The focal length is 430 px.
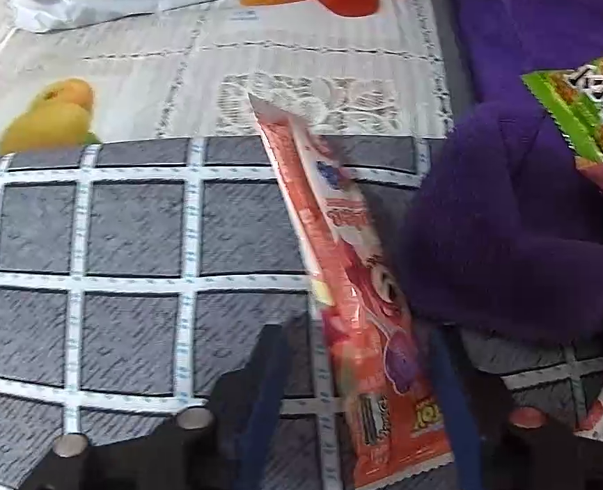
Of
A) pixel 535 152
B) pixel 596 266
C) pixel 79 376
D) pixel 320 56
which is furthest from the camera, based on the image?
pixel 320 56

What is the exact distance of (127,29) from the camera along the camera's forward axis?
0.686 ft

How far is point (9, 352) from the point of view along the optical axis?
0.124 m

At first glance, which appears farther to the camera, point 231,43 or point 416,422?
point 231,43

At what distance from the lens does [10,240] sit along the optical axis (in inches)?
5.38

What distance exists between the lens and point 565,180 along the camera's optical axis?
15.0 cm

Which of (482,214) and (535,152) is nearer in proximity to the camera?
(482,214)

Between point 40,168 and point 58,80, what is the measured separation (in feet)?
0.259

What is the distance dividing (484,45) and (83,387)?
222 mm

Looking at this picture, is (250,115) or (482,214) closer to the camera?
(482,214)

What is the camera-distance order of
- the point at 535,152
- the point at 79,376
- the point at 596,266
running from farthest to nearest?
the point at 535,152 > the point at 79,376 > the point at 596,266

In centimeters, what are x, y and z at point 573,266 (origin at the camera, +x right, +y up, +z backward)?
(7.3, -0.6, -10.0)

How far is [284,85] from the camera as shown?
0.181 m

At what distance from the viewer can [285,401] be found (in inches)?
4.70

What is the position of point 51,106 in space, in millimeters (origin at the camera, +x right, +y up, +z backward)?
(-128, 66, -181)

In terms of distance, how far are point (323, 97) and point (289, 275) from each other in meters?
0.086

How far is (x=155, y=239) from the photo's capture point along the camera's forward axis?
0.139 meters

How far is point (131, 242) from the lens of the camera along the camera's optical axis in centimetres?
13.8

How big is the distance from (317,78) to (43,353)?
0.516 ft

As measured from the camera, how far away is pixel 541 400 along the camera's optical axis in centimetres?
11.6

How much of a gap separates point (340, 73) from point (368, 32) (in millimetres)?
40

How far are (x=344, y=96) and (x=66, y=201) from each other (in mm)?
121

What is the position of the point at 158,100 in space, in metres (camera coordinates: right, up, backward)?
(-0.066, 0.064, -0.179)
